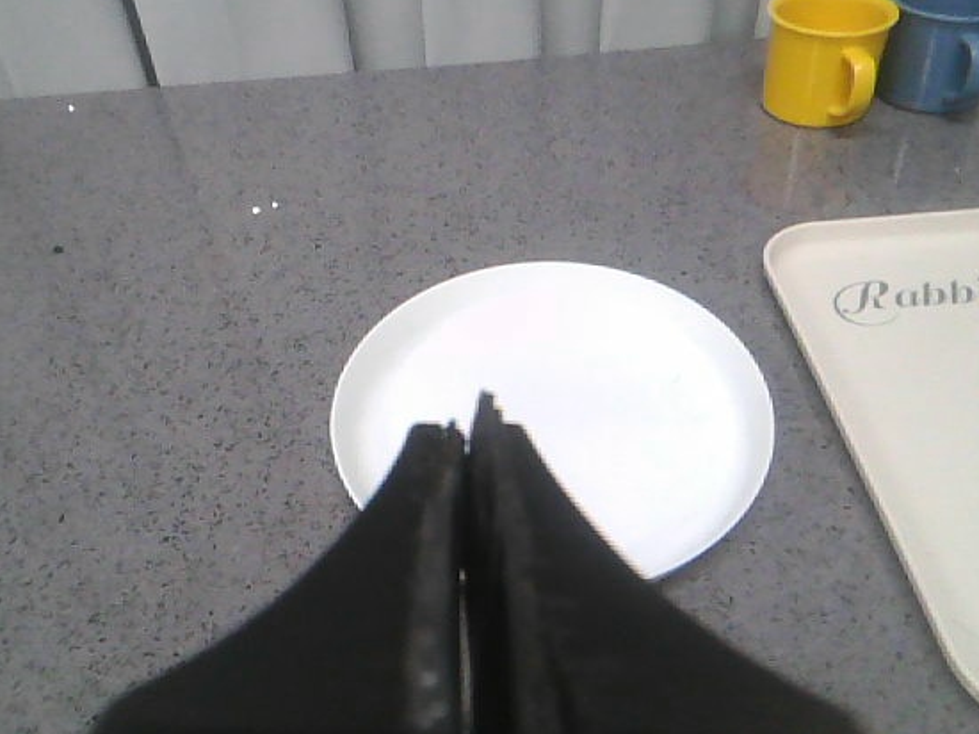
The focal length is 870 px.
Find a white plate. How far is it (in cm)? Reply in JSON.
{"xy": [638, 396], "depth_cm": 39.7}
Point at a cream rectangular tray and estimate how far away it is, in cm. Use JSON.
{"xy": [910, 309], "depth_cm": 42.1}
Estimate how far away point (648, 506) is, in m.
0.35
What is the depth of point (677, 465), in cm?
36.5
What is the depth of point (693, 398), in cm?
39.1
